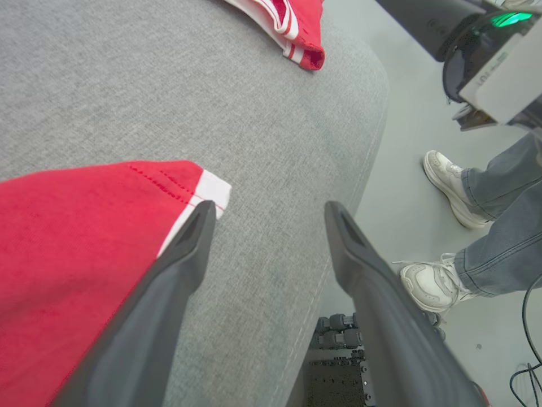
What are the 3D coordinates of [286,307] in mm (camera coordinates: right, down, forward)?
(9, 57, 152)

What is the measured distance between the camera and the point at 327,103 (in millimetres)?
246

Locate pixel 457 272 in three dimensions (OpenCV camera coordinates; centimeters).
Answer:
(46.0, 16.9, 68.8)

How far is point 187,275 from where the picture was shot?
80mm

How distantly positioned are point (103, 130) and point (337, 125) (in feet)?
0.599

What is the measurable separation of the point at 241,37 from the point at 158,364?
23.8 centimetres

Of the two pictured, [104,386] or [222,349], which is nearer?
[104,386]

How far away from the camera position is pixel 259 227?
15.8 centimetres

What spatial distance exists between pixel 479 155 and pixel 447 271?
0.663 meters

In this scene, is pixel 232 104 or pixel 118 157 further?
pixel 232 104

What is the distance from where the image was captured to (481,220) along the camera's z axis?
889 mm

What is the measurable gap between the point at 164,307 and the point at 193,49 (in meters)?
0.184

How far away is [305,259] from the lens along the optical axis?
0.171 meters

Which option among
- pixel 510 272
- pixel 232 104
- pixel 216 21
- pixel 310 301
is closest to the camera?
pixel 310 301

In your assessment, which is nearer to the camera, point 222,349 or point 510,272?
point 222,349

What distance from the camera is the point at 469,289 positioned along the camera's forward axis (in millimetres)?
681

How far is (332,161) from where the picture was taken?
0.220 metres

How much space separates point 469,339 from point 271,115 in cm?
88.5

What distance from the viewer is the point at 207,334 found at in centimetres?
12.3

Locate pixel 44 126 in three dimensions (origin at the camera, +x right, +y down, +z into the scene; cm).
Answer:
(-10.4, -3.5, 11.9)

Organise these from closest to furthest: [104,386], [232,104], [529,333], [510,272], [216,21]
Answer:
[104,386]
[232,104]
[216,21]
[510,272]
[529,333]

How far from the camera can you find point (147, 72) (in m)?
0.160

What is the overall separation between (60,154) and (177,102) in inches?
2.77
